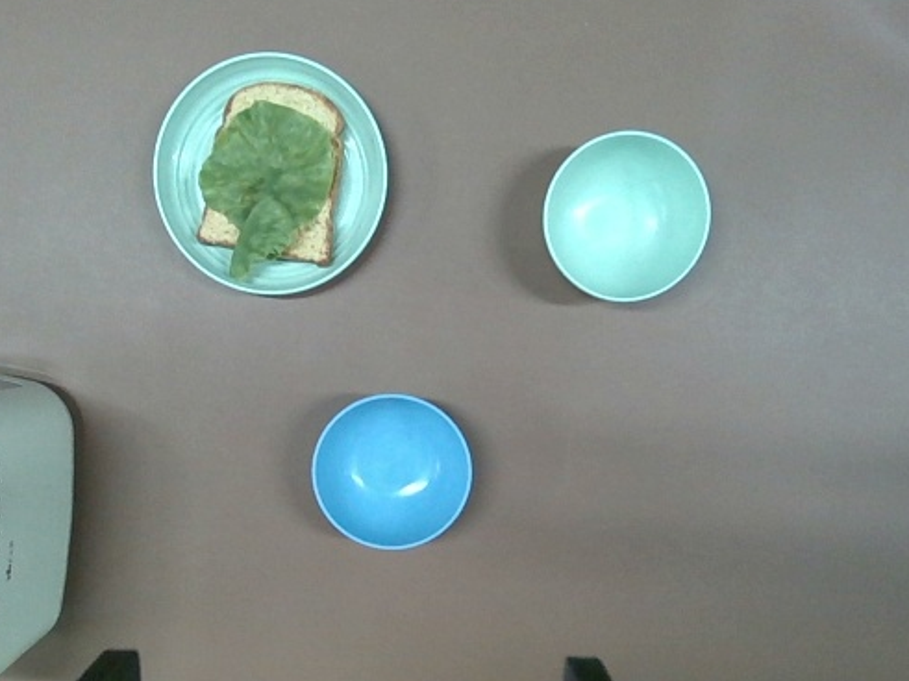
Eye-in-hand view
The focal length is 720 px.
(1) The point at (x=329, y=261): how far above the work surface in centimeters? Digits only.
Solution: 1.5
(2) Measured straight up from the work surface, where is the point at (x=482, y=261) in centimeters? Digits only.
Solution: 0.0
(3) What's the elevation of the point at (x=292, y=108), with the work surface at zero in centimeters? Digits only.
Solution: 2.6
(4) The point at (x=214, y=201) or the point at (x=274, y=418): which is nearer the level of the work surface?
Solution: point at (x=274, y=418)
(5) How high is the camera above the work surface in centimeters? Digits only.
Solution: 65.2
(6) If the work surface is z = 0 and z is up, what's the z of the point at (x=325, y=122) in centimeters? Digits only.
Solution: 2.3
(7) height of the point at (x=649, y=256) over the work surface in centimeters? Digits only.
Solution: 1.5
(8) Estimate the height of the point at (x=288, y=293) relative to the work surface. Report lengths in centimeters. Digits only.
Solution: 2.0
